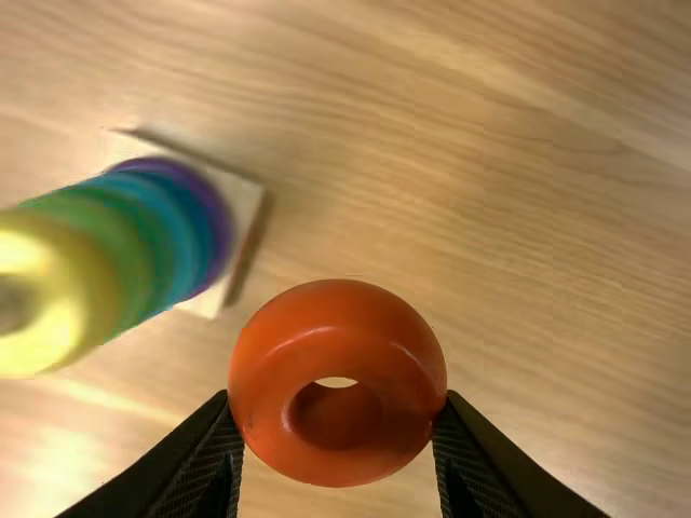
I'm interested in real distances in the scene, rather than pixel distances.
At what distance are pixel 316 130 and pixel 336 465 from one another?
7.56 inches

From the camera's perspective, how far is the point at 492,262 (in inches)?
10.18

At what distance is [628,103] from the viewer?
0.234m

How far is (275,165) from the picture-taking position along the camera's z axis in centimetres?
24.1

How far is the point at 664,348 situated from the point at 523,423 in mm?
105

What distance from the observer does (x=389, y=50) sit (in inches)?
8.88

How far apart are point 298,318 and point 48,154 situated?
0.239 metres

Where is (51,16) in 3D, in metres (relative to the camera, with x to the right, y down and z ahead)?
(-0.152, -0.129, 0.219)

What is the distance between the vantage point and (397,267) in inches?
10.17

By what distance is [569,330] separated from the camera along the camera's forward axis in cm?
27.2

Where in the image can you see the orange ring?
(336, 343)

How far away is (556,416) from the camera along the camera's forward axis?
28.9 cm

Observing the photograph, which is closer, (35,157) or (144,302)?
(144,302)

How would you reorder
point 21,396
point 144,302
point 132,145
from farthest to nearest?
point 21,396 → point 132,145 → point 144,302

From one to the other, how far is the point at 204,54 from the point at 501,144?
17.2cm

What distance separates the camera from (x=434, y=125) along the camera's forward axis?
236 mm

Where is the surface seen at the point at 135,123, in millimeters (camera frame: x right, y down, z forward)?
(-114, -77, 234)

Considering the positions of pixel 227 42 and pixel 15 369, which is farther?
pixel 227 42
